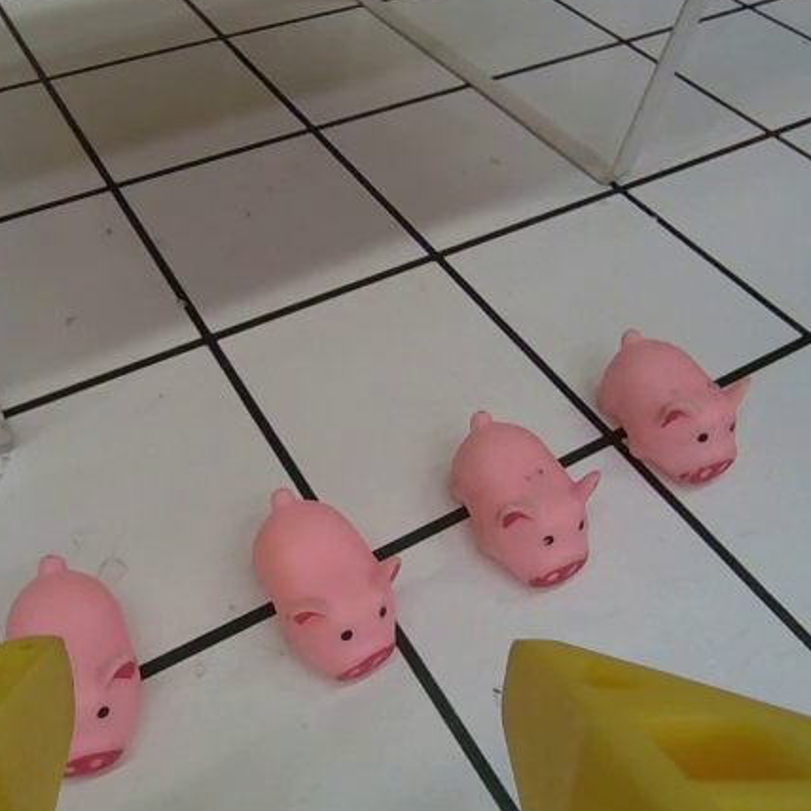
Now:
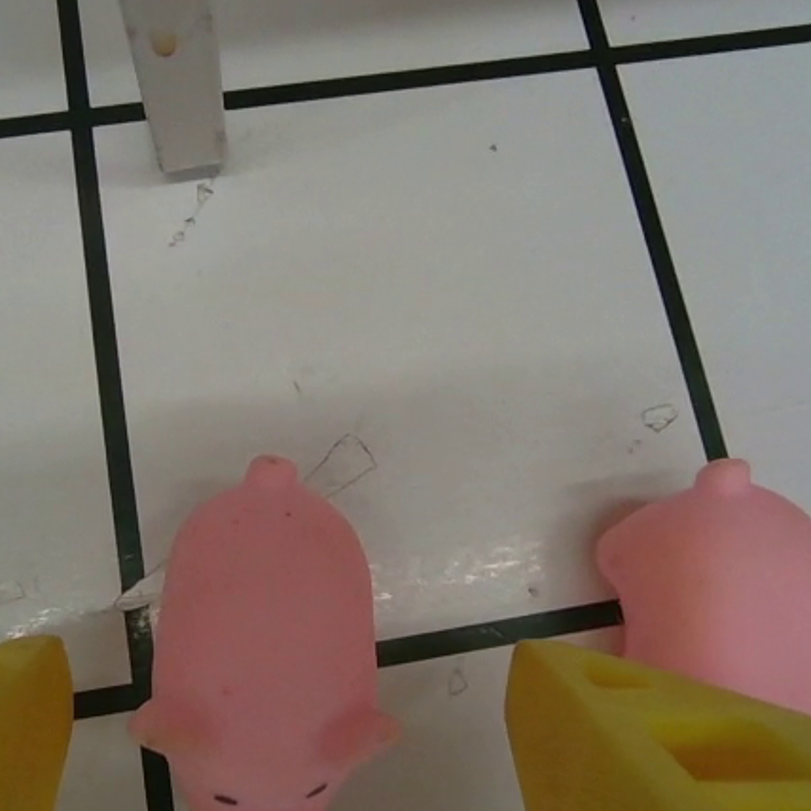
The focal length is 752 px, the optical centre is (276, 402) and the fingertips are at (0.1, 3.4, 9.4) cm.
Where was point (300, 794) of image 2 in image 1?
[93, 714]
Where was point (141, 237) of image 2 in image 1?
out of view
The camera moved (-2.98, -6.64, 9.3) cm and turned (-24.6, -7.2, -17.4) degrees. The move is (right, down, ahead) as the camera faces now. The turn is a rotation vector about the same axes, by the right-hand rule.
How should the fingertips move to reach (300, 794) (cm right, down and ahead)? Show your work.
Match in image 1: (93, 714)
Lens distortion: small
With the camera's turn undone = (93, 714) rotated by (24.6, 7.2, 17.4) degrees = (168, 328)
Shift in y = 328 − 794 = -466 px
Pixels from centre = 328 − 402 = -74 px
Depth = (focal length × move down − pixels from centre × move ahead) / shift = (752 × (-6.64) − (-74) × 9.3) / (-466) = (-4993.28 − (-688.2)) / (-466) = -4305.08 / (-466) = 9.2 cm
Right of the camera = (x − centre x) × depth / focal length = (300 − 276) × 9.2 / 752 = 0.3 cm
Down from the camera = (y − centre y) × depth / focal length = (794 − 402) × 9.2 / 752 = 4.8 cm
From the fingertips = (right, down, depth) − fingertips = (0.3, 4.8, 9.2) − (0.1, 3.4, 9.4) = (0.2, 1.4, -0.2) cm
Would the fingertips close on that exact spot? maybe
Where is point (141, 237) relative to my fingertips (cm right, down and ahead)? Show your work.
Match in image 1: out of view, so can't triangulate
Depth ≈ 13.2 cm
Right of the camera = (x − centre x) × depth / focal length = (141 − 276) × 13.2 / 752 = -2.4 cm
Down from the camera = (y − centre y) × depth / focal length = (237 − 402) × 13.2 / 752 = -2.9 cm
From the fingertips = (right, down, depth) − fingertips = (-2.4, -2.9, 13.2) − (0.1, 3.4, 9.4) = (-2.5, -6.3, 3.8) cm
Would the fingertips close on that exact spot? no
